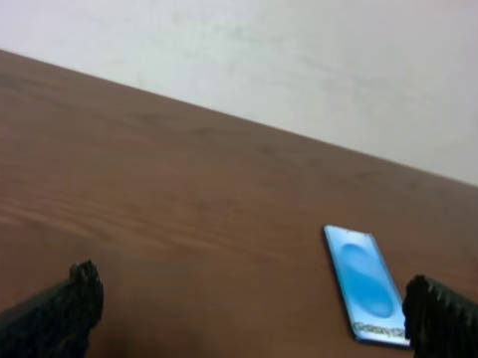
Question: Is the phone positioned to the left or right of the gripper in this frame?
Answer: right

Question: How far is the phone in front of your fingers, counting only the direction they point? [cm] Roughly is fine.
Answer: 21

